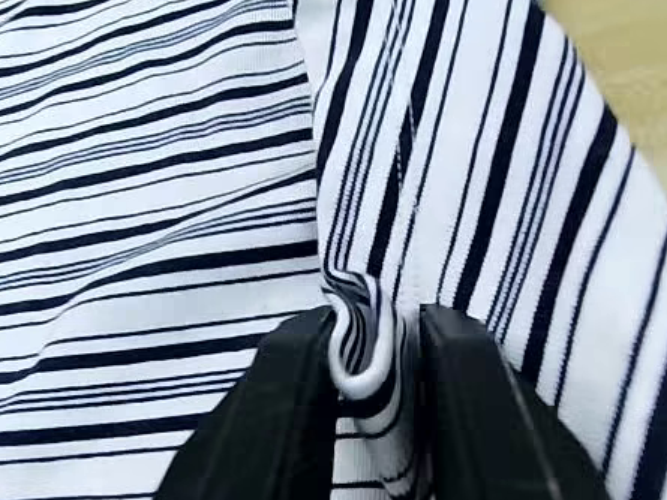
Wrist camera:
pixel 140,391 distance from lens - 12.6 cm
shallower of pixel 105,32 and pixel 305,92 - Pixel 305,92
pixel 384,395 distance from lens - 7.9 cm
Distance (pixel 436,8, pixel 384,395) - 10.0 cm
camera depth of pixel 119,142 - 15.9 cm
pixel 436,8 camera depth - 12.2 cm
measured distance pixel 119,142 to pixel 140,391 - 8.1 cm
